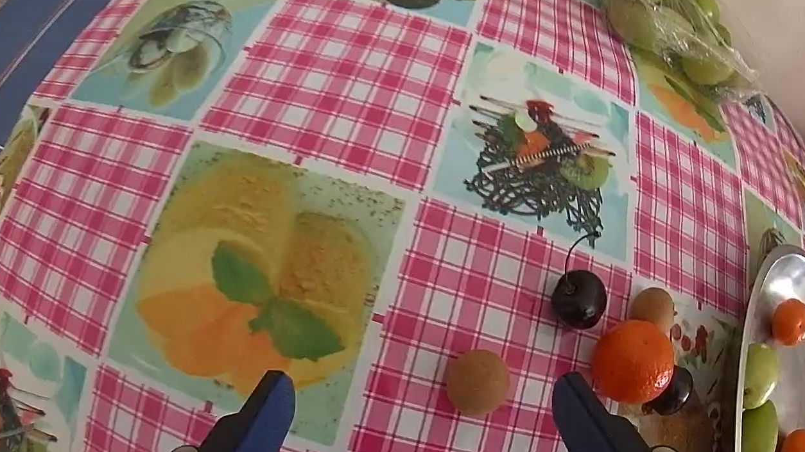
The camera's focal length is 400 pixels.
If a person has spotted the brown fruit at pixel 477,377, is looking leftward in the picture the right advice for finding the tangerine at pixel 631,363? Format: JSON
=> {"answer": "no"}
If your gaze crosses the photo side to side and lands on the tangerine at pixel 631,363 earlier than the brown fruit at pixel 477,377, which edge is it heading toward, left or right? Format: JSON
=> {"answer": "left"}
